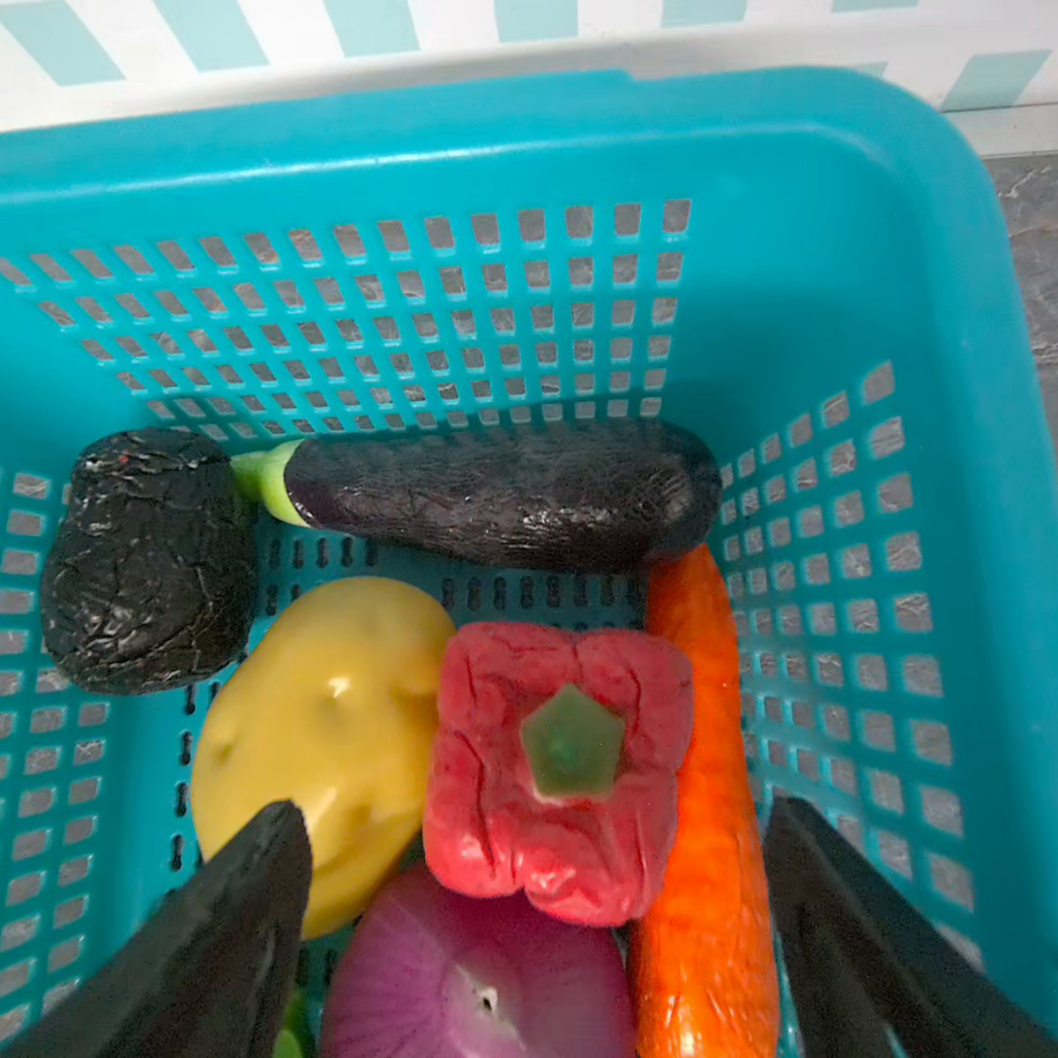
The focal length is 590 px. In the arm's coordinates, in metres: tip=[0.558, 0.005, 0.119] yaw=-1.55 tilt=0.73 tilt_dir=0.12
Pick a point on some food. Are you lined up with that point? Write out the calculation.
Food: at (564, 714)
Spot straight below the gripper: (542, 801)
Error right in the picture ≈ 0.005 m
Error up in the picture ≈ 0.017 m
Picture right, in the arm's axes = (cos(yaw), sin(yaw)) = (cos(-1.55), sin(-1.55)) = (0.021, -1.000)
Picture up, in the arm's axes = (-sin(yaw), cos(yaw)) = (1.000, 0.021)
Move = error right · picture right + error up · picture up = 0.005 · (0.021, -1.000) + 0.017 · (1.000, 0.021) = (0.017, -0.005) m
New position = tip + move = (0.558, 0.005) + (0.017, -0.005) = (0.575, 0.000) m
Distance to move = √(0.017² + (-0.005)²) = 0.018 m
Lined up (within 0.02 m)? 0.018 < 0.02, so yes
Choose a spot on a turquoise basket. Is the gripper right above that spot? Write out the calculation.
Turquoise basket: at (723, 255)
Spot straight below the gripper: (542, 801)
Error right in the picture ≈ 0.044 m
Error up in the picture ≈ 0.111 m
Picture right, in the arm's axes = (cos(yaw), sin(yaw)) = (cos(-1.55), sin(-1.55)) = (0.021, -1.000)
Picture up, in the arm's axes = (-sin(yaw), cos(yaw)) = (1.000, 0.021)
Move = error right · picture right + error up · picture up = 0.044 · (0.021, -1.000) + 0.111 · (1.000, 0.021) = (0.112, -0.042) m
New position = tip + move = (0.558, 0.005) + (0.112, -0.042) = (0.670, -0.037) m
Distance to move = √(0.112² + (-0.042)²) = 0.120 m
Lined up (within 0.02 m)? 0.120 ≥ 0.02, so no
